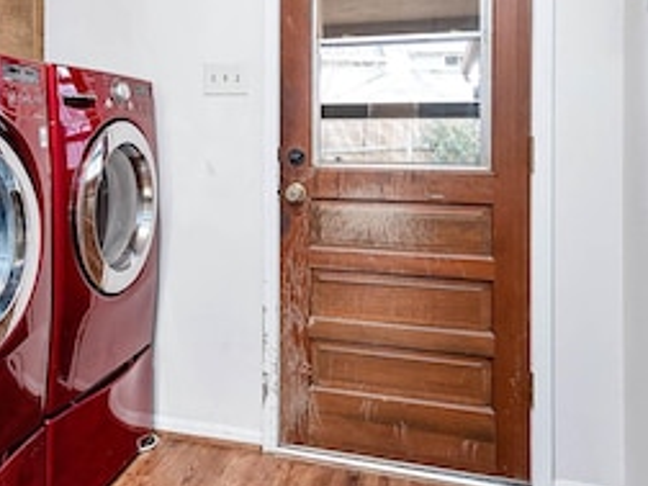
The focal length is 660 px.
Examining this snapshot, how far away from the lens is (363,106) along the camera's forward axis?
2.24 metres

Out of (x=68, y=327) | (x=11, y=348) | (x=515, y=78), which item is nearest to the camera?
(x=11, y=348)

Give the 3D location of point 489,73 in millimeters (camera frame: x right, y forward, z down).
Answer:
(506, 2149, -548)

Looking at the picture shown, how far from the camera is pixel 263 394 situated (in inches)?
95.3

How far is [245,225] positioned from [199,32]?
28.2 inches

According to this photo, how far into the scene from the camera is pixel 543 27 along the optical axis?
208 cm

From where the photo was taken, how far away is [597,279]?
2178 mm

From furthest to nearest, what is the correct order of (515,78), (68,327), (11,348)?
(515,78), (68,327), (11,348)

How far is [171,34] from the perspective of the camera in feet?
7.54

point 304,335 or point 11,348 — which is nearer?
point 11,348

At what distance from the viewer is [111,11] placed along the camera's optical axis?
2.32m

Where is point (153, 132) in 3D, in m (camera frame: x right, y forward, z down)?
(-0.60, 2.20, -0.39)

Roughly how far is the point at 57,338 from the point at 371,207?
1.08m

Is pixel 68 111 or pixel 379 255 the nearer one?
pixel 68 111

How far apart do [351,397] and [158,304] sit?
0.75m

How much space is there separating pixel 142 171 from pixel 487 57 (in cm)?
118

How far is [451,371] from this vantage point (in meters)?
2.31

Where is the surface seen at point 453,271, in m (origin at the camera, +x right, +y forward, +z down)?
(0.39, 2.24, 0.07)

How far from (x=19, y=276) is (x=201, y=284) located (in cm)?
95

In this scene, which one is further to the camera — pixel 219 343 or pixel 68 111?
pixel 219 343

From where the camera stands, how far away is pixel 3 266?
1496 mm

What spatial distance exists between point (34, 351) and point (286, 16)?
135 cm

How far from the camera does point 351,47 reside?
7.28ft
